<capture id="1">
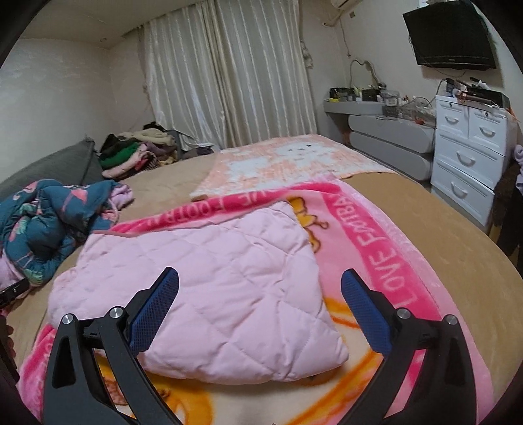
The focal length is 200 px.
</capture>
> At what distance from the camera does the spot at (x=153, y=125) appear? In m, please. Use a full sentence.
In this image, the depth of the spot at (x=153, y=125) is roughly 2.20 m.
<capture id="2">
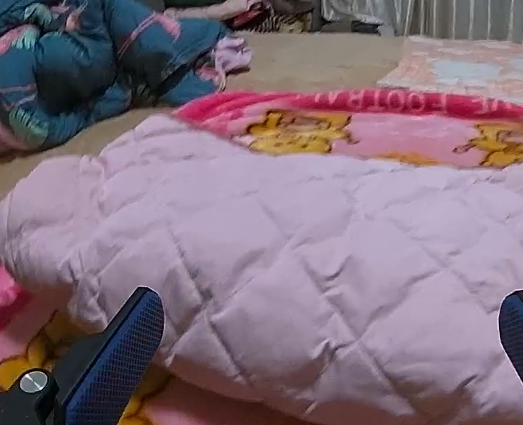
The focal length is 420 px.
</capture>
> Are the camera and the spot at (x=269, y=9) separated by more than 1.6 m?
yes
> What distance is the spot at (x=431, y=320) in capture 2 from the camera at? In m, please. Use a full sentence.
The spot at (x=431, y=320) in capture 2 has a depth from the camera of 0.22 m.
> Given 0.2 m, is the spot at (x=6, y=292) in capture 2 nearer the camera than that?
no
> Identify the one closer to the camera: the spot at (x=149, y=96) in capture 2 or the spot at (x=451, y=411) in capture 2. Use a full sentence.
Between the spot at (x=149, y=96) in capture 2 and the spot at (x=451, y=411) in capture 2, the lens is nearest to the spot at (x=451, y=411) in capture 2.
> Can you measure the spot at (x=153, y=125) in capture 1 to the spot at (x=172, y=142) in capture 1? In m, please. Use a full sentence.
A straight line from the spot at (x=153, y=125) in capture 1 to the spot at (x=172, y=142) in capture 1 would be 0.46 m long.
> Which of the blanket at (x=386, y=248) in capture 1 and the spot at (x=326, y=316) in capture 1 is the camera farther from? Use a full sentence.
In terms of distance to the camera, between the blanket at (x=386, y=248) in capture 1 and the spot at (x=326, y=316) in capture 1 the larger belongs to the blanket at (x=386, y=248) in capture 1.
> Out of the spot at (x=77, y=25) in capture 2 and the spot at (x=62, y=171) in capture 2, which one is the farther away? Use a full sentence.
Between the spot at (x=77, y=25) in capture 2 and the spot at (x=62, y=171) in capture 2, the object deeper in the scene is the spot at (x=77, y=25) in capture 2.
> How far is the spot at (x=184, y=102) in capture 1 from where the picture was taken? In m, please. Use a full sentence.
Seen from the camera, the spot at (x=184, y=102) in capture 1 lies at a depth of 2.20 m.
